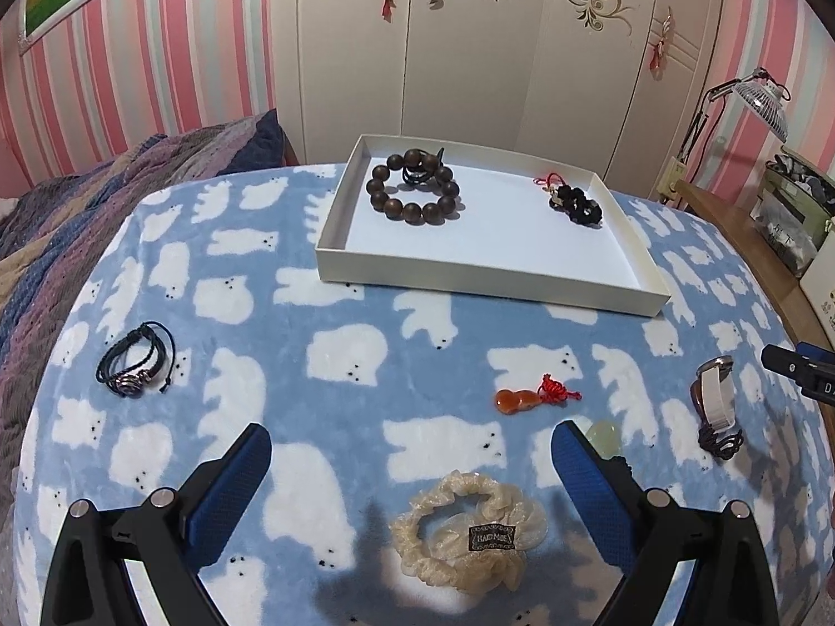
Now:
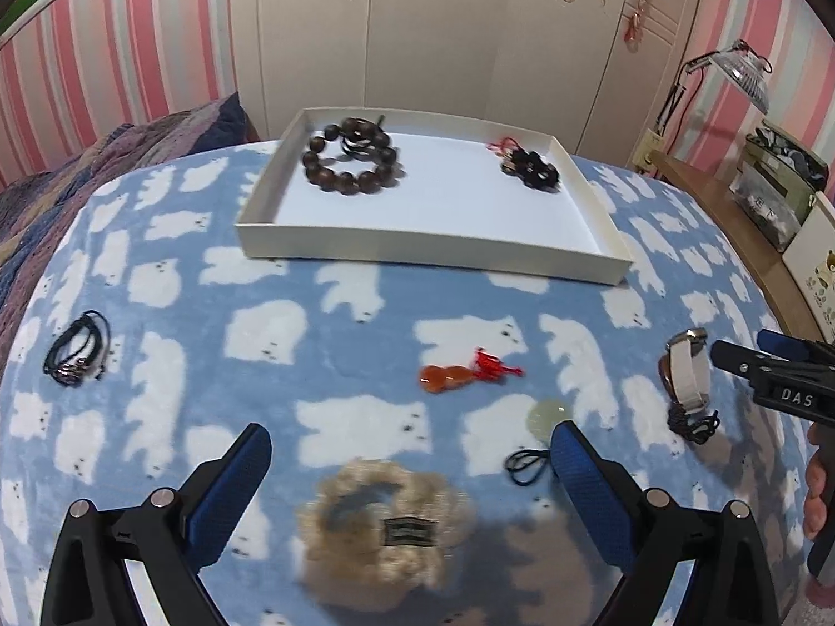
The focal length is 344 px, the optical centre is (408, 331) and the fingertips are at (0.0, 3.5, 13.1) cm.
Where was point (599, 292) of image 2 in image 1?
[639, 324]
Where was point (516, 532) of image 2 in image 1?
[576, 537]
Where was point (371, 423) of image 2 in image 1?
[453, 441]
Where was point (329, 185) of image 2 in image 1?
[396, 214]
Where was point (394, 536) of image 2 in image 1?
[480, 541]
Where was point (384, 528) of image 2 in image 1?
[469, 535]
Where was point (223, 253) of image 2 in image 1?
[296, 274]
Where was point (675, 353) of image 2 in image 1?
[705, 379]
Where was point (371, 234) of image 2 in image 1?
[443, 266]
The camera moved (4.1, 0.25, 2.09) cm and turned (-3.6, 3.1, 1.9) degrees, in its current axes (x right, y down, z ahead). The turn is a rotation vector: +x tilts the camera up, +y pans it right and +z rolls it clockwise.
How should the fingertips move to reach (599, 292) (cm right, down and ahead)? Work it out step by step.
In image 1: (639, 324)
Lens distortion: too large to triangulate
Estimated depth: about 27.8 cm
Right of the camera: about 17.3 cm
Down from the camera: about -3.5 cm
Offset = (right, down, depth) - fingertips = (17.3, -3.5, 27.8) - (0.0, 3.5, 13.1) = (17.3, -7.0, 14.7) cm
Would the fingertips close on that exact spot? no
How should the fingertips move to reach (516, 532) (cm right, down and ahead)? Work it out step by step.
In image 1: (576, 537)
Lens distortion: too large to triangulate
Estimated depth: about 16.6 cm
Right of the camera: about 6.2 cm
Down from the camera: about 11.6 cm
Offset = (right, down, depth) - fingertips = (6.2, 11.6, 16.6) - (0.0, 3.5, 13.1) = (6.2, 8.1, 3.5) cm
Would the fingertips close on that exact spot? no
